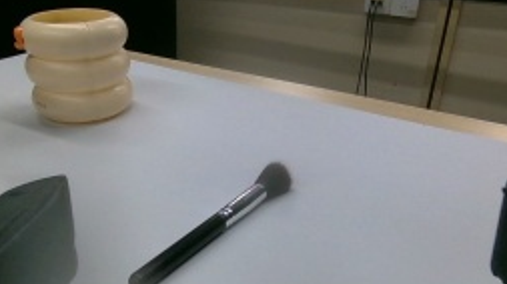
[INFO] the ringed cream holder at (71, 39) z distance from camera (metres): 0.392
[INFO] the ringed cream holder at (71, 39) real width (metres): 0.096
